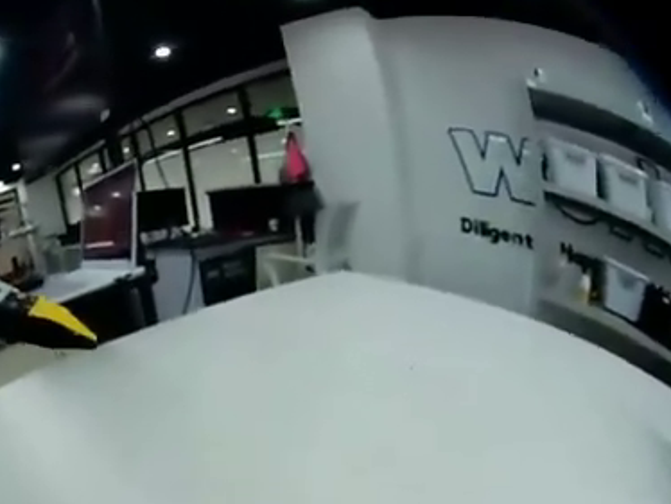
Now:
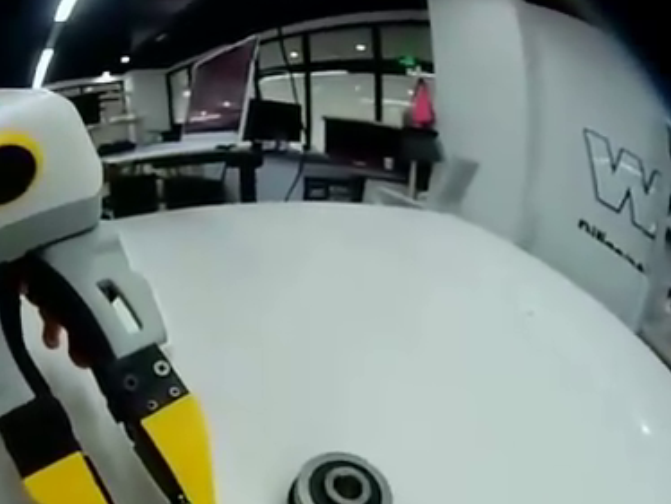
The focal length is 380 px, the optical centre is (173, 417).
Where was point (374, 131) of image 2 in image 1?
[255, 194]
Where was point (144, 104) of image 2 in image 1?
[39, 212]
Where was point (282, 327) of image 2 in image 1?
[196, 467]
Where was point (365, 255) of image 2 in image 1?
[257, 363]
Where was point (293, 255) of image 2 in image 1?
[196, 385]
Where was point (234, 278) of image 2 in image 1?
[151, 426]
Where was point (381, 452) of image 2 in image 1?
out of view
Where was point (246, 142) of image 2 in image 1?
[140, 264]
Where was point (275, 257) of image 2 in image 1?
[181, 391]
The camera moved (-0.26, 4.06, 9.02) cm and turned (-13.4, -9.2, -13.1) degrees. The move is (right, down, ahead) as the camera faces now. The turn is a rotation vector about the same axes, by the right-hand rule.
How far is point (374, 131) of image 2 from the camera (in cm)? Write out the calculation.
In image 1: (255, 194)
Lens distortion: too large to triangulate
Estimated depth ≈ 194.3 cm
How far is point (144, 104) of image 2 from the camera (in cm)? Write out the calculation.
In image 1: (39, 212)
Lens distortion: too large to triangulate
Estimated depth ≈ 397.9 cm
